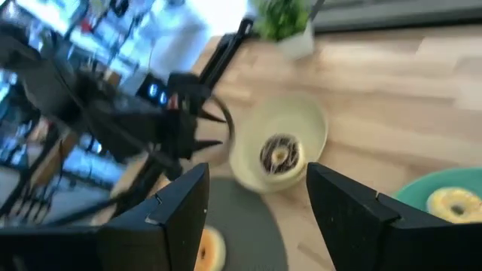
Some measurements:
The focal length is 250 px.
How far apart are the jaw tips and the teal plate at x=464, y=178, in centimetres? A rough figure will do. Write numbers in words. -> twenty-eight centimetres
